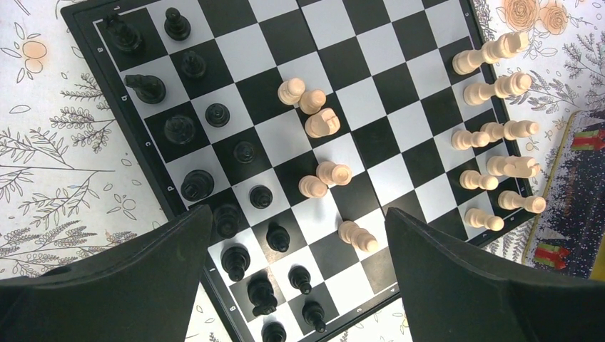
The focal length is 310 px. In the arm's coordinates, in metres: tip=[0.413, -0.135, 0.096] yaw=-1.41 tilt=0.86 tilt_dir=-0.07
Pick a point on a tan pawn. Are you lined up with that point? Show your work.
Tan pawn: pixel (312, 187)
Going straight down, the gripper lands at: (275, 197)
Error right in the picture: about 0.021 m
Error up in the picture: about 0.009 m
Picture right, in the arm's axes = (cos(yaw), sin(yaw)) = (cos(-1.41), sin(-1.41)) = (0.160, -0.987)
Picture up, in the arm's axes = (-sin(yaw), cos(yaw)) = (0.987, 0.160)
Move = error right * picture right + error up * picture up = 0.021 * (0.160, -0.987) + 0.009 * (0.987, 0.160) = (0.012, -0.019) m
New position = tip + move = (0.413, -0.135) + (0.012, -0.019) = (0.425, -0.154) m
Distance to move = sqrt(0.012^2 + (-0.019)^2) = 0.022 m
Lined up (within 0.02 m)? 0.022 >= 0.02, so no
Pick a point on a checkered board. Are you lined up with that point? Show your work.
Checkered board: pixel (368, 49)
Going straight down, the gripper lands at: (275, 197)
Error right in the picture: about 0.070 m
Error up in the picture: about 0.109 m
Picture right, in the arm's axes = (cos(yaw), sin(yaw)) = (cos(-1.41), sin(-1.41)) = (0.160, -0.987)
Picture up, in the arm's axes = (-sin(yaw), cos(yaw)) = (0.987, 0.160)
Move = error right * picture right + error up * picture up = 0.070 * (0.160, -0.987) + 0.109 * (0.987, 0.160) = (0.119, -0.052) m
New position = tip + move = (0.413, -0.135) + (0.119, -0.052) = (0.532, -0.187) m
Distance to move = sqrt(0.119^2 + (-0.052)^2) = 0.130 m
Lined up (within 0.02 m)? 0.130 >= 0.02, so no
